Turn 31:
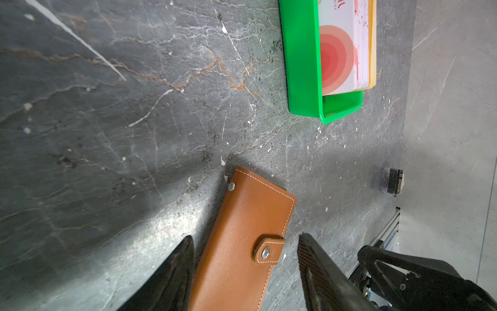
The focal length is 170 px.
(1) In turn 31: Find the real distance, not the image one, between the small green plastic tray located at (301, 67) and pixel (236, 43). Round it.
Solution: 6 cm
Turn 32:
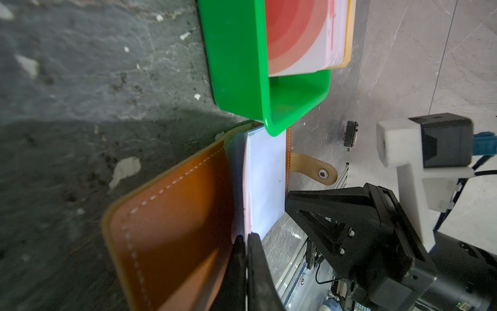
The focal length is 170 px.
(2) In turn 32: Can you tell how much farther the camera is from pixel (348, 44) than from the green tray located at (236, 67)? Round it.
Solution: 4 cm
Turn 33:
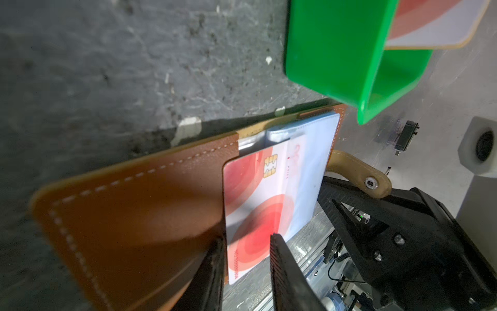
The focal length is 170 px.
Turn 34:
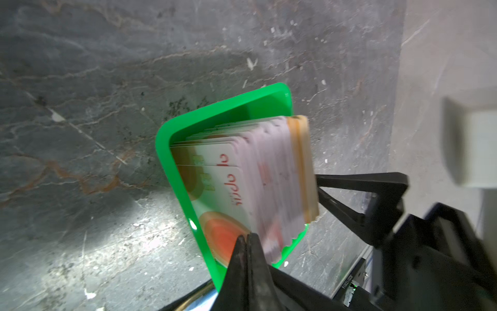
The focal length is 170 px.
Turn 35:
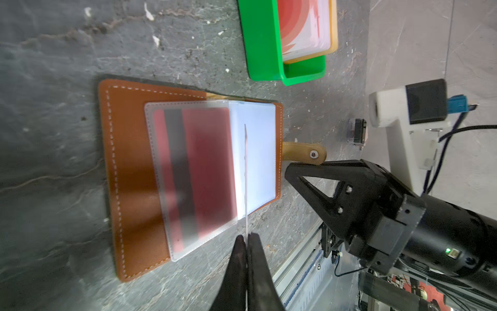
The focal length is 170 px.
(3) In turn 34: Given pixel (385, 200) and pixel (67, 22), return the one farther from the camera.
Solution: Pixel (385, 200)
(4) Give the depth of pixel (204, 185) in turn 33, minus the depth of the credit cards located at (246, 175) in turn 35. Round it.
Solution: -9 cm
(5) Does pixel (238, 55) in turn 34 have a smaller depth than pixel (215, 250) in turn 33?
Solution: No
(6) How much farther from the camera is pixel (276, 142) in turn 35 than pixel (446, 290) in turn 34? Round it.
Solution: 11 cm
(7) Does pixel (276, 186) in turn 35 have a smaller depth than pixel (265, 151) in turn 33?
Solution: No
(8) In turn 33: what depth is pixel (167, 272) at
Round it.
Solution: 7 cm
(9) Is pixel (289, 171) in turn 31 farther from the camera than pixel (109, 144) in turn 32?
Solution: Yes
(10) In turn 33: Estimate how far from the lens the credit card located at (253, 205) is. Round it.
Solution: 9 cm
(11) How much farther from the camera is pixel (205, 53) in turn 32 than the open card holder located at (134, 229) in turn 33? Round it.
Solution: 3 cm
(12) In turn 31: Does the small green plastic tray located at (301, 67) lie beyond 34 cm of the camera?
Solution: No
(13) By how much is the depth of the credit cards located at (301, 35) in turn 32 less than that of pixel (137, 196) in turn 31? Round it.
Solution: 3 cm
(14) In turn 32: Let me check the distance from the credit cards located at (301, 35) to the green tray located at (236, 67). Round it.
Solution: 3 cm
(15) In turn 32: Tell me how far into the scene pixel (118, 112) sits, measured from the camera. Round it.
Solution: 7 cm
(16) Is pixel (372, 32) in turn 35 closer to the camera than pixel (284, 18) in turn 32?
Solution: No
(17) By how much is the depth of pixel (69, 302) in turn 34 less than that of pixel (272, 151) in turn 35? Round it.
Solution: 9 cm
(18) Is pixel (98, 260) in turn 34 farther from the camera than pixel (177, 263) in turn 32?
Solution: Yes
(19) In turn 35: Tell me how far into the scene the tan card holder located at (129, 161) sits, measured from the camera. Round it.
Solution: 9 cm
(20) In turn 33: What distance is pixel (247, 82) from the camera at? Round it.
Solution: 7 cm
